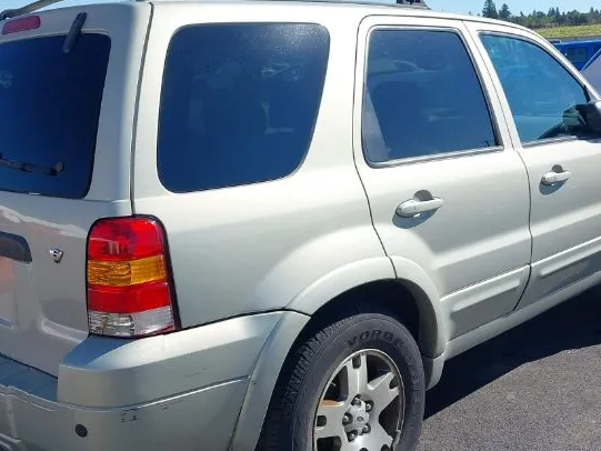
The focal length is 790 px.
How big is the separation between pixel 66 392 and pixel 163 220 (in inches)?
22.7

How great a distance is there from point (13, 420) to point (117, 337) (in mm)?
474

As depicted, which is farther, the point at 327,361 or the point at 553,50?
the point at 553,50

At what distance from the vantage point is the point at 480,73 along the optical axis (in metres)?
3.61

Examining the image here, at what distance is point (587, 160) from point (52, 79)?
2715 millimetres

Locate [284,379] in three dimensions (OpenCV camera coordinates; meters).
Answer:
(-0.05, 0.51, 2.61)

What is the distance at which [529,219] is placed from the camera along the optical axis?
145 inches

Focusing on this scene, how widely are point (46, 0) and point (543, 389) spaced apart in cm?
298

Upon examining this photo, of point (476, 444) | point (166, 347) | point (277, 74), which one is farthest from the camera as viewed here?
point (476, 444)

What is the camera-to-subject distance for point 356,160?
9.36ft

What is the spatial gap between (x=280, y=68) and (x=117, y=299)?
101cm

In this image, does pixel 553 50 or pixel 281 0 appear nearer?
pixel 281 0

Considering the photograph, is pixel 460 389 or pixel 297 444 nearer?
pixel 297 444

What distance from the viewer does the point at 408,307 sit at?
3.21 m

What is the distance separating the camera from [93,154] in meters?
2.34

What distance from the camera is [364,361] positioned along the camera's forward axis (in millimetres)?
2883

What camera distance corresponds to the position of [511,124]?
12.1ft

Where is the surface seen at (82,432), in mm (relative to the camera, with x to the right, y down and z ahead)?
(-631, 600, 2268)

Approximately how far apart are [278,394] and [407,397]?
26.8 inches

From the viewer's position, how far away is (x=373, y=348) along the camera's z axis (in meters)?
2.89

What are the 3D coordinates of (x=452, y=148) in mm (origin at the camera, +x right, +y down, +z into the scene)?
(639, -325, 3364)

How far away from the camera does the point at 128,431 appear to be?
2.26m

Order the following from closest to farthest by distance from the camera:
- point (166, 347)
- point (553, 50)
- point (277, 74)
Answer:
point (166, 347)
point (277, 74)
point (553, 50)
